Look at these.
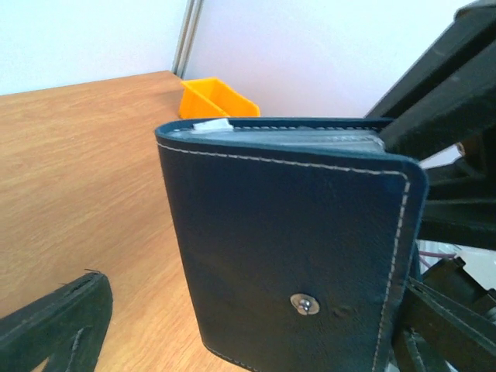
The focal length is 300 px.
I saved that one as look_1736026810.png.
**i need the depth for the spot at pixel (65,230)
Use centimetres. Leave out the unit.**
38.8

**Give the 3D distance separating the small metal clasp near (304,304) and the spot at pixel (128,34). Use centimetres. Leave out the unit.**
75.2

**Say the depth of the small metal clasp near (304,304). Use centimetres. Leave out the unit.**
8.8

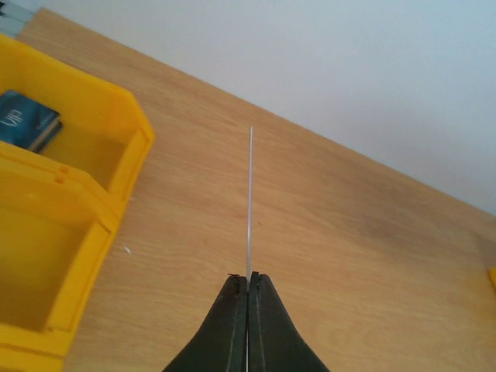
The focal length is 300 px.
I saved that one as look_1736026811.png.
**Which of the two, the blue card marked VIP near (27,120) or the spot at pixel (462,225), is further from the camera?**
spot at pixel (462,225)

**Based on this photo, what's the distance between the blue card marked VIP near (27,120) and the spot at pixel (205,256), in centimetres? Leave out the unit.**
24.1

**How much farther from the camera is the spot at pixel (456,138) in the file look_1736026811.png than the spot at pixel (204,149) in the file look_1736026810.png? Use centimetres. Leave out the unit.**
50.8

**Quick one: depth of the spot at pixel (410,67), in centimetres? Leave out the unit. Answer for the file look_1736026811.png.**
46.4

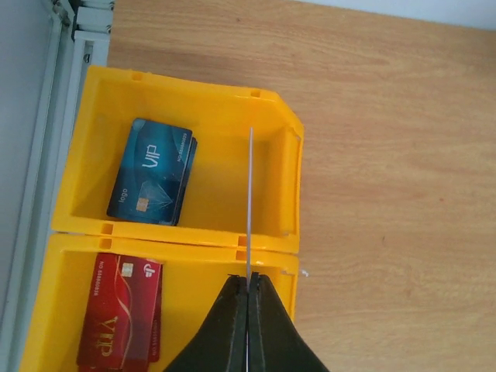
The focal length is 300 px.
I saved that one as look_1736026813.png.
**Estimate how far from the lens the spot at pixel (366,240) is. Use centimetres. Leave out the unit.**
30.7

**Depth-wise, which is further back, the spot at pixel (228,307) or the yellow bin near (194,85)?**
yellow bin near (194,85)

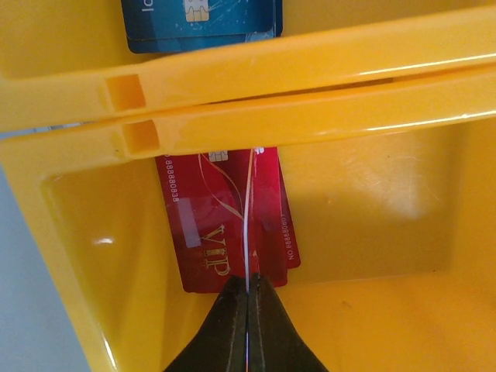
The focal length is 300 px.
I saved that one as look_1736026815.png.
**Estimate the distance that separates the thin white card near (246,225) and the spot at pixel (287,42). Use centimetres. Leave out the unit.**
9.8

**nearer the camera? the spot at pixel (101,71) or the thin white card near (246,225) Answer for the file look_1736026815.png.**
spot at pixel (101,71)

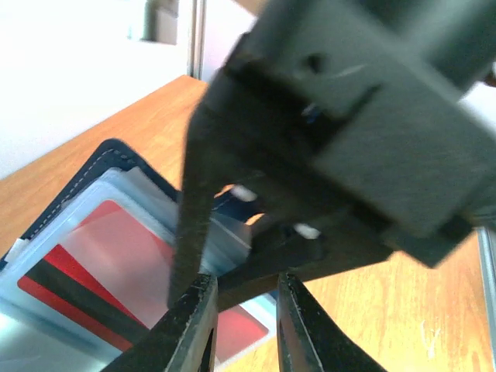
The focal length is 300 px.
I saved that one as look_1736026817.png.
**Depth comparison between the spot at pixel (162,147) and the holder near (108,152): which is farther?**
spot at pixel (162,147)

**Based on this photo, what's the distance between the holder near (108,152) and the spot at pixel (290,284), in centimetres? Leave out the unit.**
7.3

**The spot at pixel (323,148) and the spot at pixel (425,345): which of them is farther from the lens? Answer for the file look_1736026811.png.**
spot at pixel (323,148)

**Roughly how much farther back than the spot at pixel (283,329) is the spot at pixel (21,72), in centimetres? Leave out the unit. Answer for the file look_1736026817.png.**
32.8

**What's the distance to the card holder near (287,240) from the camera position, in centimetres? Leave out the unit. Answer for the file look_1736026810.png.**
8.2

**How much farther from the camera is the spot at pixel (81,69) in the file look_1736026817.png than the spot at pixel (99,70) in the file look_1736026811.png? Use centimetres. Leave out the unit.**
8.2

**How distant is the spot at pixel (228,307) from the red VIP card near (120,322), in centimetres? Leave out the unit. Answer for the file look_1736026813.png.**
21.8

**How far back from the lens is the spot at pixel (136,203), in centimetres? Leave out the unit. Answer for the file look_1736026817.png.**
10.1

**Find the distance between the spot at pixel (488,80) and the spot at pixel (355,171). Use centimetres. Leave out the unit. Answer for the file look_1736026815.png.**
8.6

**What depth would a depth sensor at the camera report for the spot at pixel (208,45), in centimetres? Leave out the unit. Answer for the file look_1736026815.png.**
11.4

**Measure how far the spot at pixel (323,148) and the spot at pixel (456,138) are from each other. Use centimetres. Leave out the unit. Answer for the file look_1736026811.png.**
26.3

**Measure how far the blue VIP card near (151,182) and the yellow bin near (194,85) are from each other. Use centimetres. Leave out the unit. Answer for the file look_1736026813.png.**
9.2

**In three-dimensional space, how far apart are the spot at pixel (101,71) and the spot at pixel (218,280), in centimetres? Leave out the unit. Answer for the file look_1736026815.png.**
12.3

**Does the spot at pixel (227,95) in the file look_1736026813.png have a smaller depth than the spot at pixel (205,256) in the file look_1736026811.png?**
yes

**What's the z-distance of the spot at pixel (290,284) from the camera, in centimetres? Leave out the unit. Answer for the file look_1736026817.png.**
8.3

